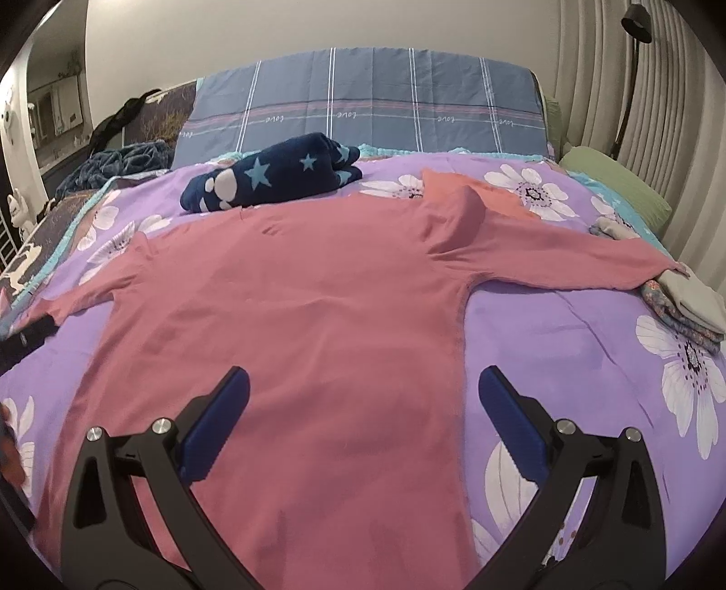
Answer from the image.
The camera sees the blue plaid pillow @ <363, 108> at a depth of 0.840 m.
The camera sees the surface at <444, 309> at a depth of 0.242 m.
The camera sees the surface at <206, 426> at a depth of 0.070 m.
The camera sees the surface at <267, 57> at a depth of 0.829 m.
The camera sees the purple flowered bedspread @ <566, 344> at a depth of 0.202 m.
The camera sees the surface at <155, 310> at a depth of 0.249 m.
